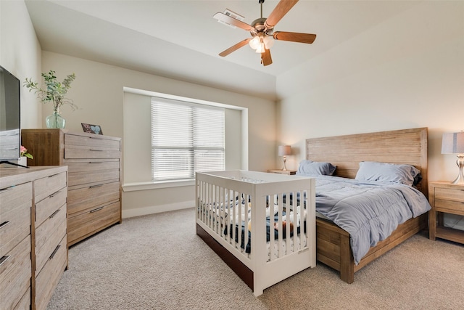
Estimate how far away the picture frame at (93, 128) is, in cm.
265.4
